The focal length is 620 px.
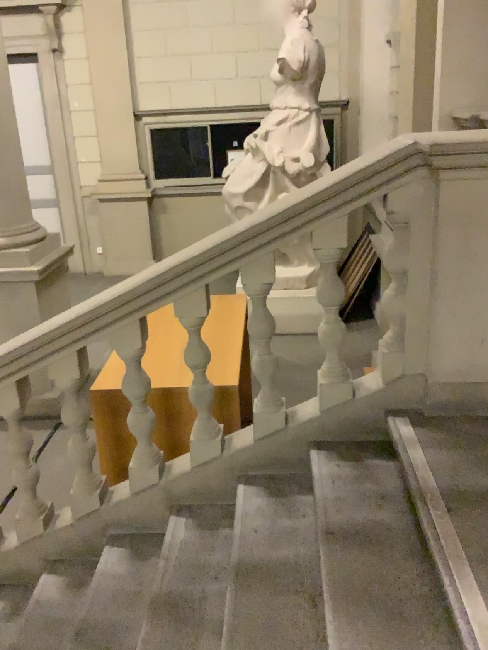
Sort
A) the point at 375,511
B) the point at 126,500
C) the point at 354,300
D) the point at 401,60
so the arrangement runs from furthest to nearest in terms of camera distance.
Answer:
the point at 401,60 → the point at 126,500 → the point at 354,300 → the point at 375,511

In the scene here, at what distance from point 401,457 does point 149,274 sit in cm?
116

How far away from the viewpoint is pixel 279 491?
8.17 feet

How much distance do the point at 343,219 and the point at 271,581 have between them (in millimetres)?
1269

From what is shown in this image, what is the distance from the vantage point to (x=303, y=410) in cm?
257

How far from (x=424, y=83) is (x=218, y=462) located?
133 inches

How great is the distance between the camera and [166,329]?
3616 millimetres

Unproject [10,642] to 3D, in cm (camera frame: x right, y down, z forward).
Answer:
(-91, 123, 242)

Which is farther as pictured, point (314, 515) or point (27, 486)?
point (27, 486)

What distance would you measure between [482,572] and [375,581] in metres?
0.31

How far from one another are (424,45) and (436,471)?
11.6 ft

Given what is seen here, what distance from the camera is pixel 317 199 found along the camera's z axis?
2.19 m

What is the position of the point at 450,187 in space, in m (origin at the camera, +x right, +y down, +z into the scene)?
(0.72, -0.48, 2.14)

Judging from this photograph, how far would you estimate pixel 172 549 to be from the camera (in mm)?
2416

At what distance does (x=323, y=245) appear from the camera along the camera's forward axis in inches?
91.0

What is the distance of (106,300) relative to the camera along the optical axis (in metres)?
2.43

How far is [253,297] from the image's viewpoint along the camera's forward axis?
2.41 meters

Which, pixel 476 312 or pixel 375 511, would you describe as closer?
pixel 375 511

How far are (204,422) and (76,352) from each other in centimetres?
61

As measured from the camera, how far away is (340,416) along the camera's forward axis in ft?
8.21

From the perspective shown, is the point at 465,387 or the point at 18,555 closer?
the point at 465,387

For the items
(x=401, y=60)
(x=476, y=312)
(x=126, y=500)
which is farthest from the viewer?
(x=401, y=60)

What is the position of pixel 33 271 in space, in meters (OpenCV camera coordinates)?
(-1.69, -0.43, 4.95)
